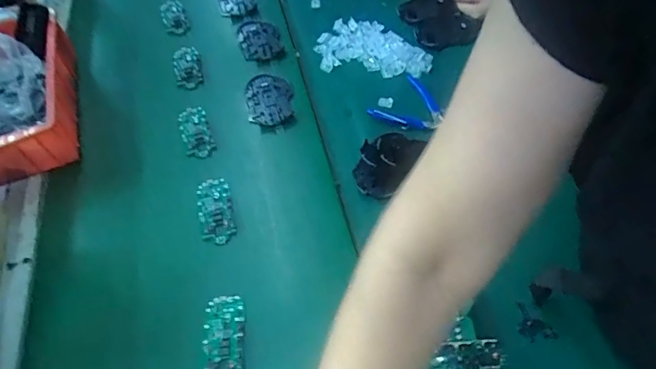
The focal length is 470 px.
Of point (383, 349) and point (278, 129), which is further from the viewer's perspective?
point (278, 129)

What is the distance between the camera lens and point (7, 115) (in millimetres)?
655

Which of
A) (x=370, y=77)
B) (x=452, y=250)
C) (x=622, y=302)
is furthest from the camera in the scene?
(x=370, y=77)

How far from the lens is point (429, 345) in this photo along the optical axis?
1.073 ft

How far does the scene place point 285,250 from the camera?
62.8 centimetres

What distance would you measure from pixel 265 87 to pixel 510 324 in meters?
0.491

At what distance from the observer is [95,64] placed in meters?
0.799

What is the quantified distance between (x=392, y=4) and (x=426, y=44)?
0.123 m

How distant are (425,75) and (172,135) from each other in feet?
1.330

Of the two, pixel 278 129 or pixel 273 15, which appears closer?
pixel 278 129

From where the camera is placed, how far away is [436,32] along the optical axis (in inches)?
31.09

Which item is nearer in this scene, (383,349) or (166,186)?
(383,349)

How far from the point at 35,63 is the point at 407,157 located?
572 millimetres

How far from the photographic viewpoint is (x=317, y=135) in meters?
0.696

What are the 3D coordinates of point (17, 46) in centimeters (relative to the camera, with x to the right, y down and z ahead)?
(-44.8, -19.9, 67.4)

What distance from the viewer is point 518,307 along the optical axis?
1.667 ft

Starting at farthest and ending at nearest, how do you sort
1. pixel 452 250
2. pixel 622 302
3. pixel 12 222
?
pixel 12 222, pixel 622 302, pixel 452 250

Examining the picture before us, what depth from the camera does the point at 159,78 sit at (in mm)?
787

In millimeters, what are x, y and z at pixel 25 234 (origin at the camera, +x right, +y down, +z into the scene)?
(-396, 65, 612)

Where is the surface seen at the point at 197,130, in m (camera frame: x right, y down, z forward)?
(-0.196, -0.081, 0.704)

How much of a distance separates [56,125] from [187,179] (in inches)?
7.39

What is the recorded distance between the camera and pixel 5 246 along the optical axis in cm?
58.1

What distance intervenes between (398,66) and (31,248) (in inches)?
22.91
